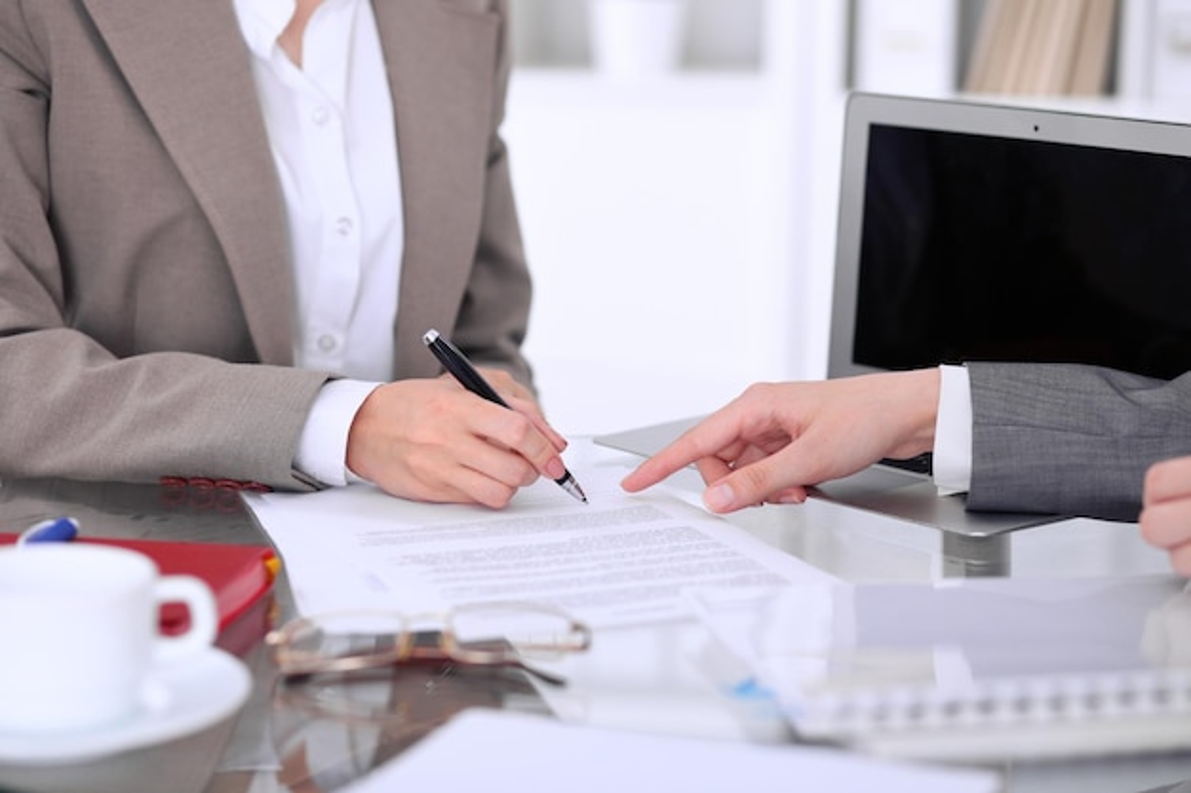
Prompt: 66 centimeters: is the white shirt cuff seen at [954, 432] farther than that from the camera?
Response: Yes

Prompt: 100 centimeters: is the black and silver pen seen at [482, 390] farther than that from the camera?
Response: Yes

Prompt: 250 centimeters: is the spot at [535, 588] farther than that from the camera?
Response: No

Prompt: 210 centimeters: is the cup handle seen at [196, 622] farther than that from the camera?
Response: No

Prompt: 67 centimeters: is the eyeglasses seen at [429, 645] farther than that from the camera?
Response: Yes

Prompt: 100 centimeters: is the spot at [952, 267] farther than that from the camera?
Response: Yes

